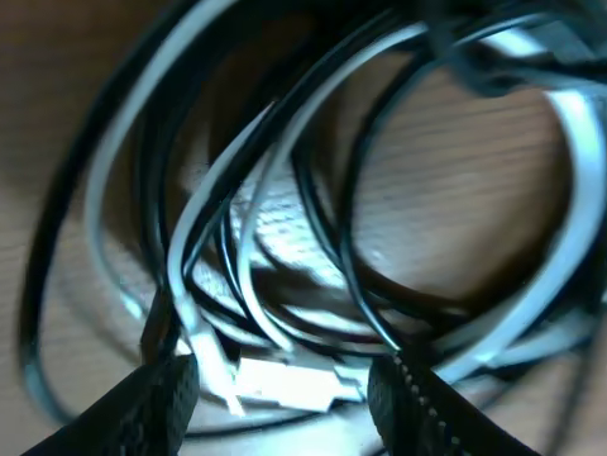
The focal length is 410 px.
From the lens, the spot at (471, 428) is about 0.062 m away.
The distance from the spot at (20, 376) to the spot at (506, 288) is 0.152 m.
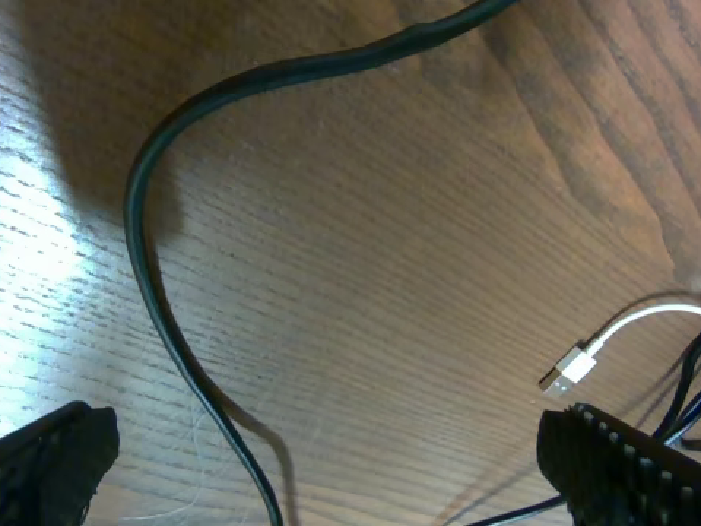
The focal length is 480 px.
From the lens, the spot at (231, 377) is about 0.164 m away.
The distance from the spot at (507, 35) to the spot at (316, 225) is 0.078 m.
